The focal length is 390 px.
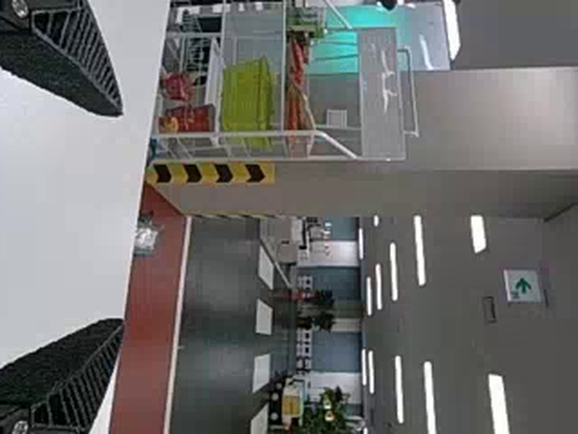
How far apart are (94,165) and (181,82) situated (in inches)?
52.52

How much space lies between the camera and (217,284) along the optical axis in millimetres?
4344

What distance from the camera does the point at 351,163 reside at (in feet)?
7.463

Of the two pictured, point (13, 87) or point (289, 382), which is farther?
point (289, 382)

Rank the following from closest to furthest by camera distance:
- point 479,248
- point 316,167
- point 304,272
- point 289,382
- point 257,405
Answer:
point 316,167, point 479,248, point 257,405, point 289,382, point 304,272

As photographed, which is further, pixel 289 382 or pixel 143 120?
pixel 289 382

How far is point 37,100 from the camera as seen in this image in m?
0.370

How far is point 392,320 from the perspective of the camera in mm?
8780

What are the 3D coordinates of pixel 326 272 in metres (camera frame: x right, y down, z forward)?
(1.150, 1.724, 12.333)

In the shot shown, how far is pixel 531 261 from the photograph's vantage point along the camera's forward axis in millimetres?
3149

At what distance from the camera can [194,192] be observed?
104.17 inches

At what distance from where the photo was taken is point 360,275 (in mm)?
12273

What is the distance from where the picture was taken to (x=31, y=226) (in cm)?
36.5

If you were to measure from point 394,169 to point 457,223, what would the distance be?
3.041 meters

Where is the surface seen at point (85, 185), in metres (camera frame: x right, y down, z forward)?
(-0.237, -0.037, 0.450)

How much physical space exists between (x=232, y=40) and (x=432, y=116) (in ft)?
3.968

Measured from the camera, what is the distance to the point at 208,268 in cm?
405.6

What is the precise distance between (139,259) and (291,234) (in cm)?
556.9

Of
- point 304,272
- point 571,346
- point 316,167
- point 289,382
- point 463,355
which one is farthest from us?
point 304,272

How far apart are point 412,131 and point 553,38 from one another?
65.16 inches

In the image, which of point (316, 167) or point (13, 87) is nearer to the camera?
point (13, 87)

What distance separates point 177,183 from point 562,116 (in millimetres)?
2310

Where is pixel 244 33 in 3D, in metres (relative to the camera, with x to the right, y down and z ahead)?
(-0.243, -1.005, 2.131)
